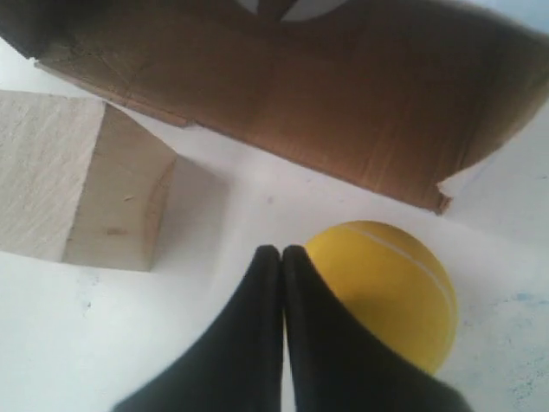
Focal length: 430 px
The distance from the camera to the open cardboard box at (299,92) is 20.9 centimeters.
From the lens, the pale wooden cube at (79,184) is about 15.8 centimeters away.
From the camera's viewpoint, the closer of the point at (45,320) and the point at (512,275) is the point at (512,275).
